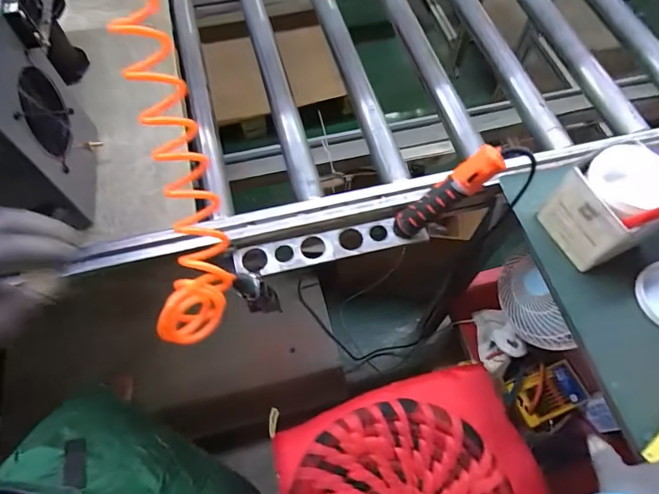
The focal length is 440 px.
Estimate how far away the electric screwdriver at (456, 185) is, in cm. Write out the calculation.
Edges: (396, 234), (501, 151)
True span across the view ~ 19.2 cm
Span in the image = sqrt((501 - 396)**2 + (234 - 151)**2) = 134 px
Depth = focal length * true span / span in the image = 440 * 19.2 / 134 = 63.0 cm
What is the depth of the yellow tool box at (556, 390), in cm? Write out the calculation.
Edges: (517, 410), (576, 375)
True span across the view ~ 13.8 cm
Span in the image = sqrt((576 - 517)**2 + (410 - 375)**2) = 69 px
Depth = focal length * true span / span in the image = 440 * 13.8 / 69 = 88.0 cm
